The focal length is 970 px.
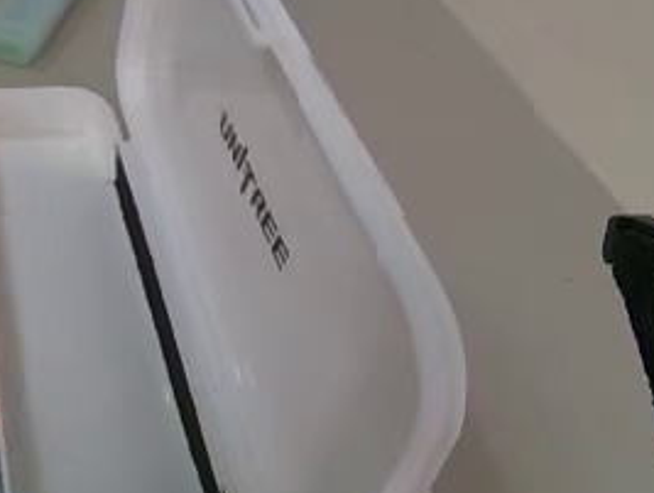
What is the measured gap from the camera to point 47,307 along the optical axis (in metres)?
0.257

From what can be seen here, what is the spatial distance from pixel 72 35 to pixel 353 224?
246 millimetres

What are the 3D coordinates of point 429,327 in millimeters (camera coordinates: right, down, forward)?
(15, 12, 144)

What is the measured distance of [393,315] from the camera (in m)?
0.150

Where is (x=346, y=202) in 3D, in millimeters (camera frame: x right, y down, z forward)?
(3, -7, 161)

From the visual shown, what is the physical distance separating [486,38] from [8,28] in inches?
8.21

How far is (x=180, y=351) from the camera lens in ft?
0.796

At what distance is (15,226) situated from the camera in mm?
276

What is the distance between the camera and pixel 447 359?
14.2cm

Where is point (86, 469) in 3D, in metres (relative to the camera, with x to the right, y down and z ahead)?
(-0.056, 0.052, 0.223)

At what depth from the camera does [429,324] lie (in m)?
0.144

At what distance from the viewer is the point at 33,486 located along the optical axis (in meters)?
0.217

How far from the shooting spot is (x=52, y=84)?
34.2 centimetres

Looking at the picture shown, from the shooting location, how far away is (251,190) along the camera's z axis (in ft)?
0.664
